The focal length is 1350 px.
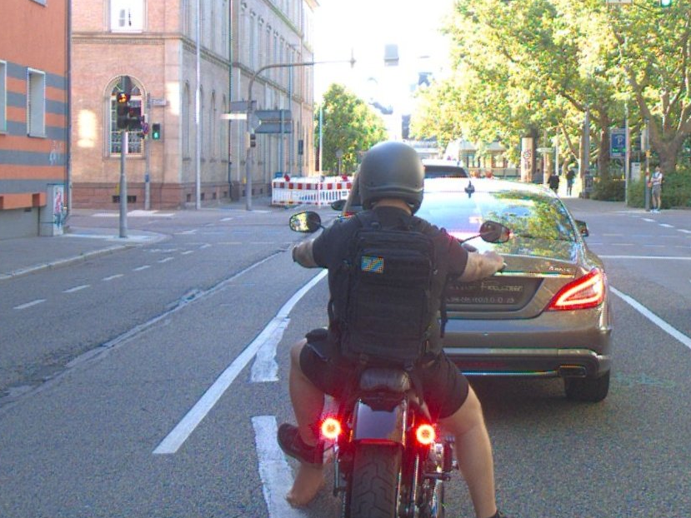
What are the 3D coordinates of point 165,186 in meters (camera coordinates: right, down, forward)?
(-6.42, -2.52, 48.87)

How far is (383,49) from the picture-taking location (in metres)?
51.7

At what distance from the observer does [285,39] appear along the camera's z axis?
7940 centimetres

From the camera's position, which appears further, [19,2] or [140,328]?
[19,2]

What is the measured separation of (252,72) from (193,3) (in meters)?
13.6

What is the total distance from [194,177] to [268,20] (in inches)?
883

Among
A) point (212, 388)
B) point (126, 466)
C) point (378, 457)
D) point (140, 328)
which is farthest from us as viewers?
point (140, 328)

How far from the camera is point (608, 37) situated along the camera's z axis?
177 feet

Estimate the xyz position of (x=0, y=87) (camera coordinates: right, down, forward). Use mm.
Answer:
(-6870, -3293, 27337)

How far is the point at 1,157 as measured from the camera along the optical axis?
26.9 m

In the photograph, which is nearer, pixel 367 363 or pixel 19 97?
pixel 367 363

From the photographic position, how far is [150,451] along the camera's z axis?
7558mm

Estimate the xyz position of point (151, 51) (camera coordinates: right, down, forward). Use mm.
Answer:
(-6951, -7131, 48627)

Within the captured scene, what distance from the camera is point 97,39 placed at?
48.7 metres

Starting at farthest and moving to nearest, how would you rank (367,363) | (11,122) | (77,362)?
(11,122) → (77,362) → (367,363)

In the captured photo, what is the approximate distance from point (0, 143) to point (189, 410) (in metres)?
19.2

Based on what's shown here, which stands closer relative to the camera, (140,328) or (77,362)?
(77,362)

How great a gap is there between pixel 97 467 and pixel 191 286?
11149 millimetres

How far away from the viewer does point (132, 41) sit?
48634 mm

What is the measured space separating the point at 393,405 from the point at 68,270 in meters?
18.0

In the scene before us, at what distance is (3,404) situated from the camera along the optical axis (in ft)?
30.8

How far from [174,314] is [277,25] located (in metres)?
62.7

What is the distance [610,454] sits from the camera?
7.34 m
